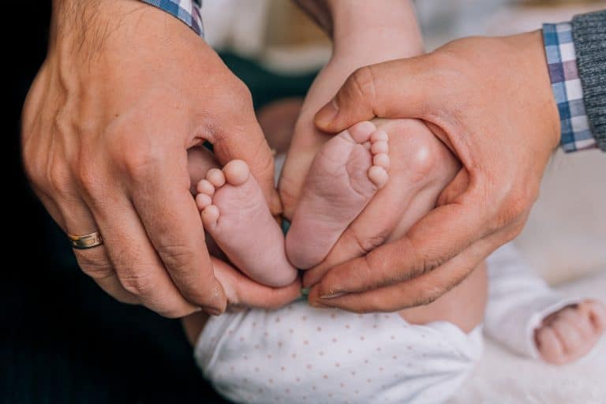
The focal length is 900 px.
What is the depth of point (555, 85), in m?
0.51
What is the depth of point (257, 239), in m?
0.49
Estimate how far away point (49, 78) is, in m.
0.48
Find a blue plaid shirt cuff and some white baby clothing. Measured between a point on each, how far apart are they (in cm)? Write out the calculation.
Blue plaid shirt cuff: at (566, 87), depth ≈ 50.4 cm
White baby clothing: at (333, 357), depth ≈ 52.2 cm
Offset in the image plane ≈ 20.2 cm
Depth offset = 52.2 − 50.4 = 1.8 cm
Total distance = √(offset in the image plane² + depth offset²) = √(20.2² + 1.8²) = 20.3 cm
